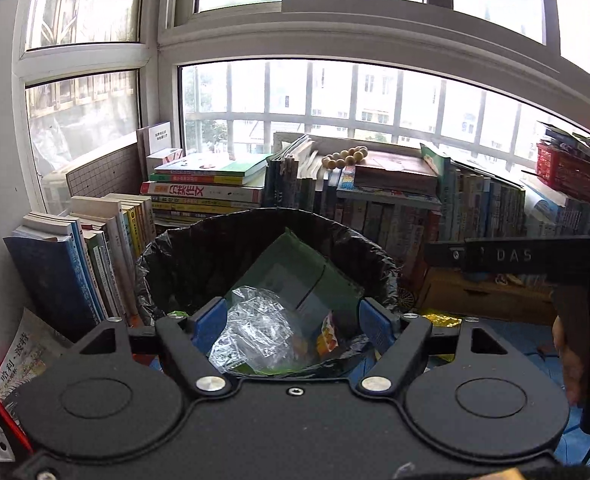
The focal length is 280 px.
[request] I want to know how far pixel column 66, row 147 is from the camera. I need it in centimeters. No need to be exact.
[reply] It's roughly 46 centimeters from the lens.
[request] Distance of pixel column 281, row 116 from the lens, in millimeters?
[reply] Roughly 753 millimeters.
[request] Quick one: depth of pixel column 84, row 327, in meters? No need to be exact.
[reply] 0.36 meters, roughly.
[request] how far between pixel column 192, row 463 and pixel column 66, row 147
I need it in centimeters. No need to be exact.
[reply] About 71 centimeters.
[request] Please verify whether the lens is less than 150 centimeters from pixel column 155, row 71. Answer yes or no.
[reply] yes
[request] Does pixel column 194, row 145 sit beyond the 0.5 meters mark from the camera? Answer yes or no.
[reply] yes
